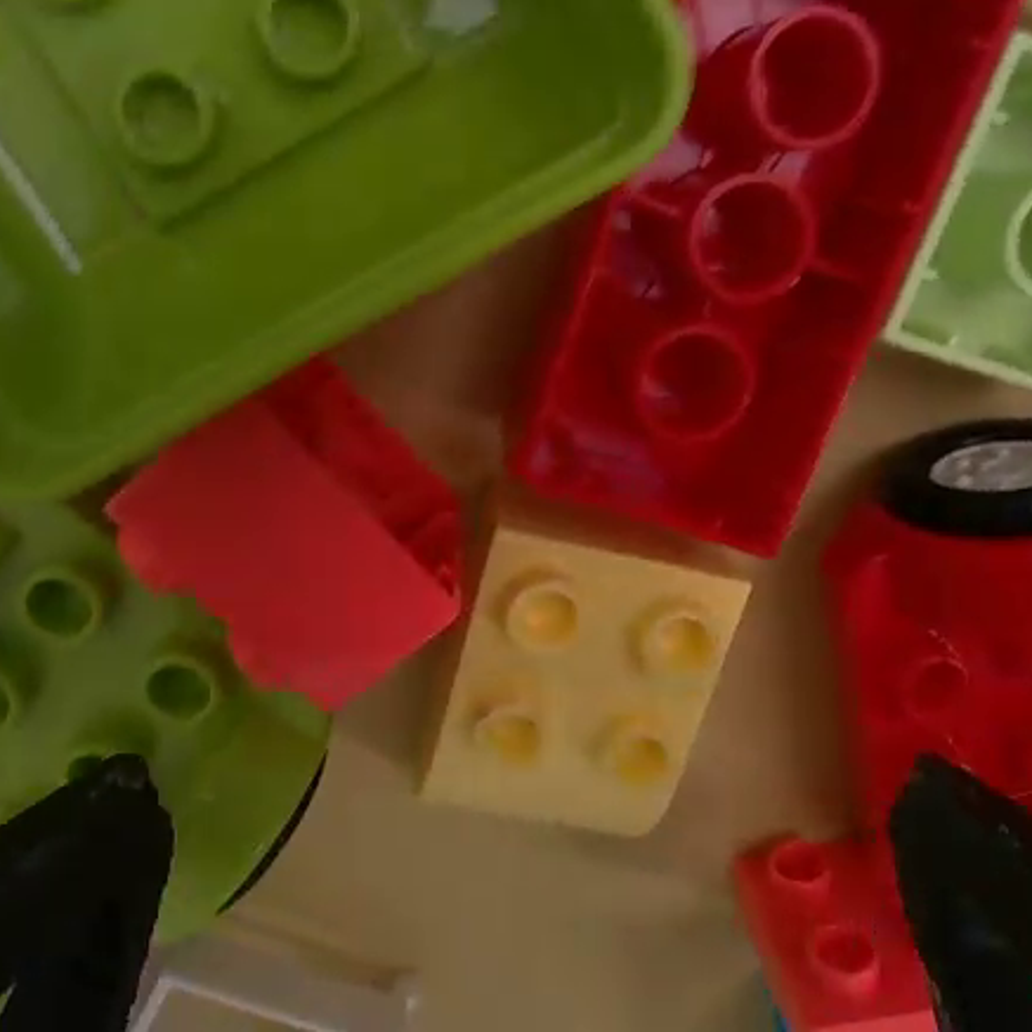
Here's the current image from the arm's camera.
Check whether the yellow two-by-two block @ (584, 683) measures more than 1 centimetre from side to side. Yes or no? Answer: yes
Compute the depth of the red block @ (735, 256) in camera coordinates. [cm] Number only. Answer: 9.8
